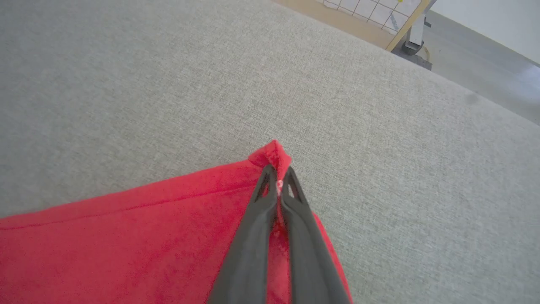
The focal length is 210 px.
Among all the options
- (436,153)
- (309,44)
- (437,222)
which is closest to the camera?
(437,222)

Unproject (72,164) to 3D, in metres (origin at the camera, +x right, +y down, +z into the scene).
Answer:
(-0.128, 0.008, 0.130)

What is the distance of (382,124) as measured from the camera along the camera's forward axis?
0.17 m

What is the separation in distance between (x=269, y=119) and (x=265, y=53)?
6.9 cm

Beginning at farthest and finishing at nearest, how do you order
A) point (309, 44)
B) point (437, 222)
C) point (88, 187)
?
1. point (309, 44)
2. point (437, 222)
3. point (88, 187)

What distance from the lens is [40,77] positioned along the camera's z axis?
150 mm

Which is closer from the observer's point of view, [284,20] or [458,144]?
[458,144]

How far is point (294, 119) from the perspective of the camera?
0.16 m

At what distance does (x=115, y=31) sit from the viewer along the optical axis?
0.570ft

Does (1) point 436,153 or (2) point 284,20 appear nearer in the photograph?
(1) point 436,153

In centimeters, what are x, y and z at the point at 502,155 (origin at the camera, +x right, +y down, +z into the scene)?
(21.4, 0.3, 18.1)

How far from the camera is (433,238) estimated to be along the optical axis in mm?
143

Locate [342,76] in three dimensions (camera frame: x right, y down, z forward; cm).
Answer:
(6.7, -6.9, 18.8)

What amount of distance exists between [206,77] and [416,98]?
190mm

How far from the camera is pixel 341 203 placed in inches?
5.65

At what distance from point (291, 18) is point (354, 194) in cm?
18.5

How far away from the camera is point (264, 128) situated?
156mm

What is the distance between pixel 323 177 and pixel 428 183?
0.09 m

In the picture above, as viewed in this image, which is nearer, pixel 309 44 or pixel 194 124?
pixel 194 124

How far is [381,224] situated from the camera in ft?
0.47

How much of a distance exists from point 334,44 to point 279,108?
4.02 inches

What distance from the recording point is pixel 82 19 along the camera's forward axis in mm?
175
